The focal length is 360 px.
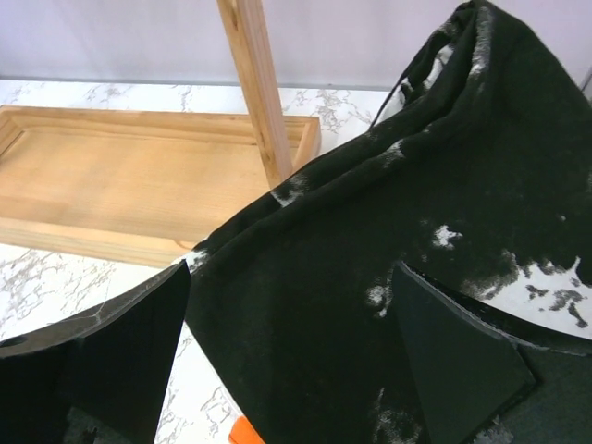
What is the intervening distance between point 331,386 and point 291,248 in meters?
0.07

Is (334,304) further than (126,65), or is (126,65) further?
(126,65)

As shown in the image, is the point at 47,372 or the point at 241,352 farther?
the point at 241,352

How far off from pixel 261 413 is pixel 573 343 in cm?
15.7

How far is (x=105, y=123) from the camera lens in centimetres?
59.1

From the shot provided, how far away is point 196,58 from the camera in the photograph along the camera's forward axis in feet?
2.20

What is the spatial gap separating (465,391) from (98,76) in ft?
2.92

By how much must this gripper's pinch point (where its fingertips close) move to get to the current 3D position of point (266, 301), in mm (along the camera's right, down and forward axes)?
(-13, 21, 45)

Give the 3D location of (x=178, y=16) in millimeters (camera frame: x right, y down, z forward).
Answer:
(-197, -353, 611)

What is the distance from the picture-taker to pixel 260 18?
0.29 m

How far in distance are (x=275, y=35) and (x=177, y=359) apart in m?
0.52

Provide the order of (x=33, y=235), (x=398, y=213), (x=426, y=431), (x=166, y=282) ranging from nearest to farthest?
(x=166, y=282) → (x=426, y=431) → (x=398, y=213) → (x=33, y=235)

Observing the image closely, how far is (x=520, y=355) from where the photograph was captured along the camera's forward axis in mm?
66

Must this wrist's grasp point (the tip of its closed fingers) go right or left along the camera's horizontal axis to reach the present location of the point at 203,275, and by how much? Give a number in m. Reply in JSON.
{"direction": "left", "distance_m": 0.048}

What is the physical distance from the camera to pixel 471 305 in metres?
0.10

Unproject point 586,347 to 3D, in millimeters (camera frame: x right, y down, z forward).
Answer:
(53, 23, 65)

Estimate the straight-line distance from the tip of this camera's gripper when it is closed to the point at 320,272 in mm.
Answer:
50

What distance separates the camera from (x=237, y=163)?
53.5cm

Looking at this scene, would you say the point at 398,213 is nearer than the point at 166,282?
No

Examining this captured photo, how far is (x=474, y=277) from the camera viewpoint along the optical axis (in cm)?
19.8

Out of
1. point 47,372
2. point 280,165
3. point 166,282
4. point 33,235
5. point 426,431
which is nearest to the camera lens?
point 47,372

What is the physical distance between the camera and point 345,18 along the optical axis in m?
0.55

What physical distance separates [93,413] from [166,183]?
1.591 ft

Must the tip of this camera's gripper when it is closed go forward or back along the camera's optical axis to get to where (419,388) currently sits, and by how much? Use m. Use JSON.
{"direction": "back", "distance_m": 0.030}

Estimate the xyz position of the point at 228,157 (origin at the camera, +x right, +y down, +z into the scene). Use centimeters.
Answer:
(-9.8, -9.8, 54.4)

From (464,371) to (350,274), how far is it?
110mm

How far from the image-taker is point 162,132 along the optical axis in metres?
0.58
